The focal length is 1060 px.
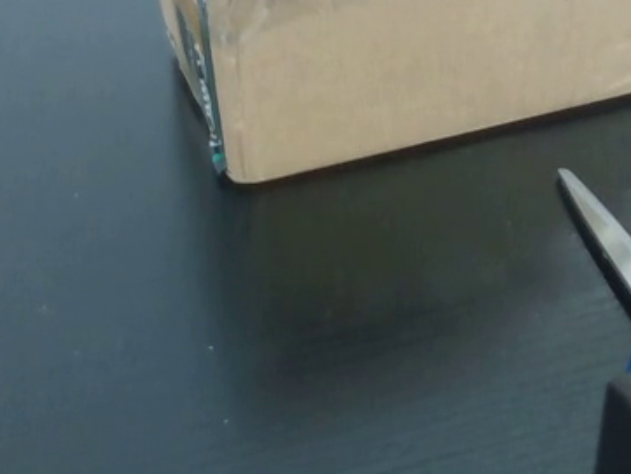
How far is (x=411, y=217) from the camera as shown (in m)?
0.349

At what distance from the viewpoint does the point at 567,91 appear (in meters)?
0.381

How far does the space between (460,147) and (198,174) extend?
0.093m

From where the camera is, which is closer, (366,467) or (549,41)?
(366,467)

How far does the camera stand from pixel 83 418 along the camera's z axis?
29.0 cm

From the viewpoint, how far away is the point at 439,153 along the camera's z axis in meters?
0.375

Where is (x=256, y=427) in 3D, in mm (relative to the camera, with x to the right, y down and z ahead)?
(-16, 52, 286)

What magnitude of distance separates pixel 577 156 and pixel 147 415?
17.6cm

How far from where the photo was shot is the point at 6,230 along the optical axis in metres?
0.352

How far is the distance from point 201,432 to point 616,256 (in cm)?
13.6

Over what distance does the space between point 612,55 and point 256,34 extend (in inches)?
5.20

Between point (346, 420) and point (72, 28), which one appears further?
point (72, 28)

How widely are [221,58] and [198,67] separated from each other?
4.0cm

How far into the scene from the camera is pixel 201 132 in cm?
39.0

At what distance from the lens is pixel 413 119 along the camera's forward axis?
368mm

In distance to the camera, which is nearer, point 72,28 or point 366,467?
point 366,467

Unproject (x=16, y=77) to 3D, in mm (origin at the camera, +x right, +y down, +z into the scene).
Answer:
(-120, -64, 424)

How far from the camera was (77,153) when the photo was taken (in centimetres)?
38.4

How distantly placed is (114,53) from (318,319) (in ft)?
0.584

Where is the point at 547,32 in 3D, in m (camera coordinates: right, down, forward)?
(0.078, -0.069, 0.361)

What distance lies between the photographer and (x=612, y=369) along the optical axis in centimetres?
29.7
